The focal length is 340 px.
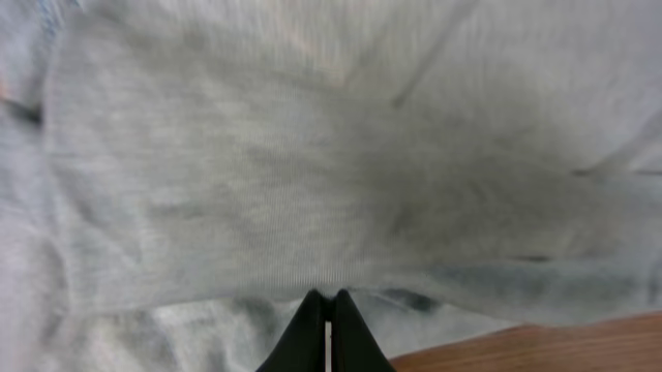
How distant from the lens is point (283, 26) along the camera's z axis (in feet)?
0.324

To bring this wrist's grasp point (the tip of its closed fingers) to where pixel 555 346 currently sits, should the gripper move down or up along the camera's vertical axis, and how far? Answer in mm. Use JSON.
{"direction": "down", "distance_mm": 36}

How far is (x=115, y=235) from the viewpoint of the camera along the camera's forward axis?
95 mm

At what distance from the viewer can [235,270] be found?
4.07 inches

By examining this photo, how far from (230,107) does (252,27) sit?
0.025 metres

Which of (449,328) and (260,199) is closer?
(260,199)

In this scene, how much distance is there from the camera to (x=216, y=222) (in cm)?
10.1

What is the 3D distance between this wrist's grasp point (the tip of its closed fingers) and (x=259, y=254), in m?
0.026

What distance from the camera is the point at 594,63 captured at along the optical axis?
12.3 cm

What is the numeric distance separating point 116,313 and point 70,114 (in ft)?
0.191

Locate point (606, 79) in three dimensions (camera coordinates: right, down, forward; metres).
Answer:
(0.104, -0.041, 0.125)

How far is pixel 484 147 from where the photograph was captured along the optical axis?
0.400 ft

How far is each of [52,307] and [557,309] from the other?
0.168 metres

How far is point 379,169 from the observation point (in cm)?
11.1

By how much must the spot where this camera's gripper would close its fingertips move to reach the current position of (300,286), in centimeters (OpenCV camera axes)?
(-0.9, -0.2, 1.1)

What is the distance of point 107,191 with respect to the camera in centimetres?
9.3

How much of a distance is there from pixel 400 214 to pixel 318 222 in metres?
0.029

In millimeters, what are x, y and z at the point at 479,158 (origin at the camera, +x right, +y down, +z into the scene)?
(53, -10, 121)

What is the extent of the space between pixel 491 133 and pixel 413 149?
33 mm

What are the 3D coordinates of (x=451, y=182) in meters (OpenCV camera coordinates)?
(0.042, -0.002, 0.119)

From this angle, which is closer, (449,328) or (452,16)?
(452,16)

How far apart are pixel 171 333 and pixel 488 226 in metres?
0.114

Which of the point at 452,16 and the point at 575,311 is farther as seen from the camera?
the point at 575,311

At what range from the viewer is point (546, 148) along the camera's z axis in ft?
0.418

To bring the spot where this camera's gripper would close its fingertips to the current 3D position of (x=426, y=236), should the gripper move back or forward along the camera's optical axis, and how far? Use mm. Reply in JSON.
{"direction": "forward", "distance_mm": 21}
